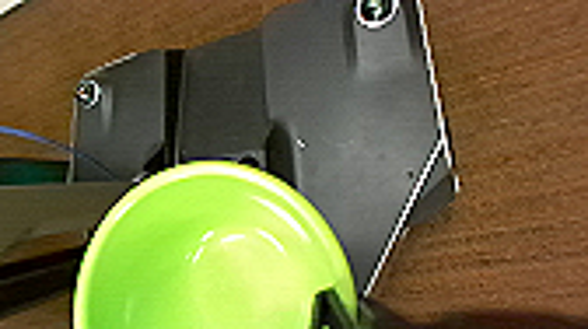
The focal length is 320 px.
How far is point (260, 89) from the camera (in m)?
0.516
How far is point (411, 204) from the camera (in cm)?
38.5
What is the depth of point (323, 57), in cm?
45.1
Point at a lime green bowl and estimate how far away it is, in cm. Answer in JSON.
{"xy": [211, 253], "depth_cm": 16.9}
